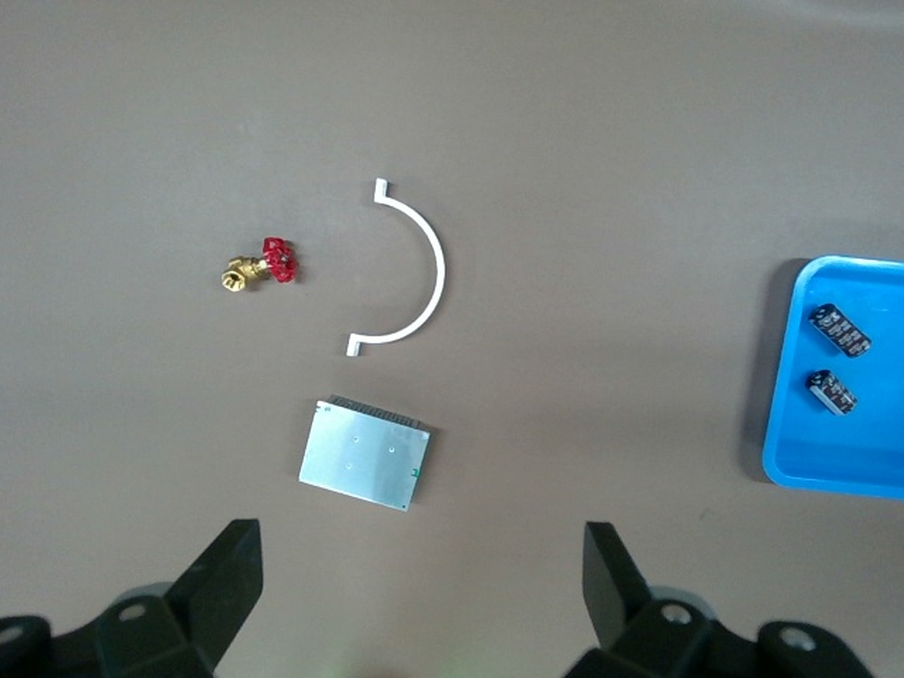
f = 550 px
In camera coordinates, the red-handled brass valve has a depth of 0.596 m.
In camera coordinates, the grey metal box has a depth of 0.616 m.
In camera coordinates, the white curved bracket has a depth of 0.608 m.
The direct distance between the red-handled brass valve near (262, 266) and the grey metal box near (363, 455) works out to 0.237 m.
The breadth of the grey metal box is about 0.132 m.
